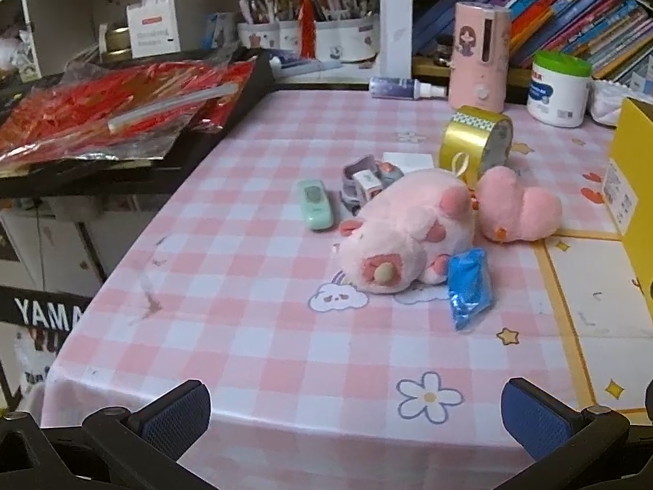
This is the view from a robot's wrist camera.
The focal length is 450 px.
Query: Considering only the white jar and the pink plush pig, is the pink plush pig in the background or the foreground?
Result: the foreground
Query: To slide the pink dispenser away from the centre of the photo, which side of it should you push on, right or left?
Result: left
Query: Suppose the spray bottle @ (x=404, y=88) is moved to where the white jar now sits. Which way does it go in the image, left or right?
Result: right
Query: If you slide a sheet of paper up over the printed photo from its bottom edge, which of the blue packet @ (x=469, y=293) or the white jar gets hidden first?
Result: the blue packet
